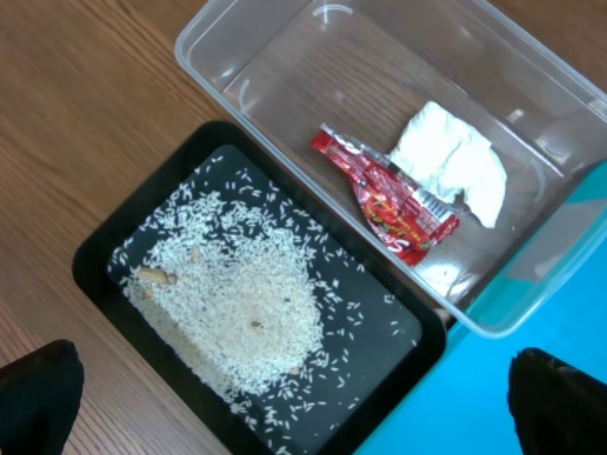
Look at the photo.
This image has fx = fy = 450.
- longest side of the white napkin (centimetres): 10
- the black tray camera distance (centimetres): 41
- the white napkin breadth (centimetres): 6
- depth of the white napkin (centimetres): 37
